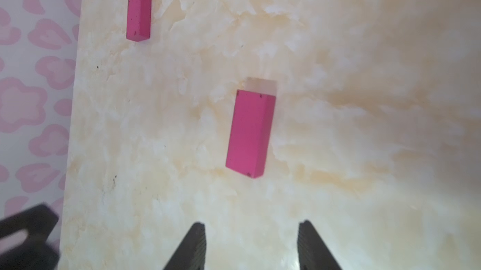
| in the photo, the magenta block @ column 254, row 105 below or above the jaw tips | above |
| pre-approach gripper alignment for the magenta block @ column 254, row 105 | 4 mm to the right, 8 mm up |
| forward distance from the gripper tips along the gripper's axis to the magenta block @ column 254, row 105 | 95 mm |
